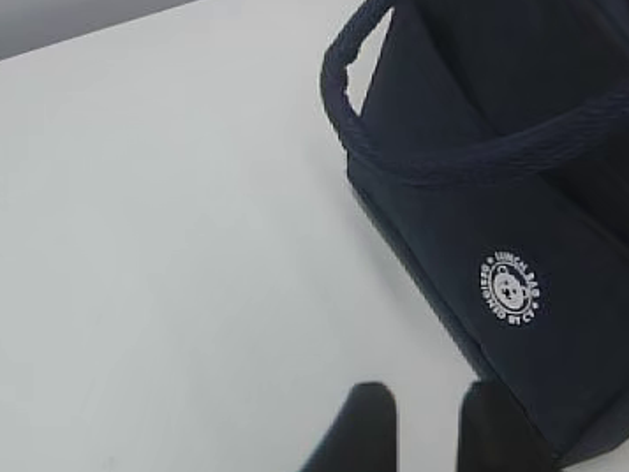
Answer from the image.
- To get my fingers lined up with the bag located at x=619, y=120, which way and how far do I move sideways?
A: 6cm right
B: 6cm left
- A
- Along the tool's pointing axis, how far past the tip is the bag?
A: 17cm
B: 33cm
C: 67cm
D: 8cm
- A
